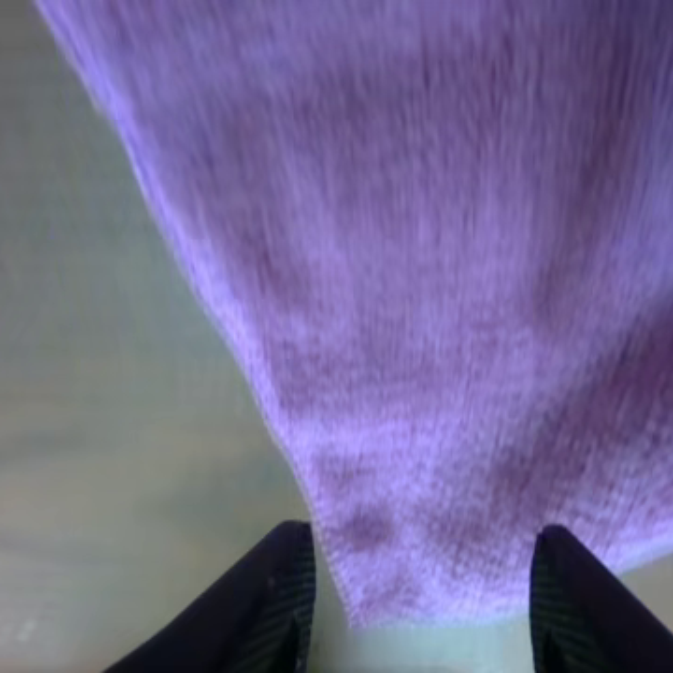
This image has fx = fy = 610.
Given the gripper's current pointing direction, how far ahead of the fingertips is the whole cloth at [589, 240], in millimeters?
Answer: 20
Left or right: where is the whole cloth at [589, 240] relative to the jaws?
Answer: right
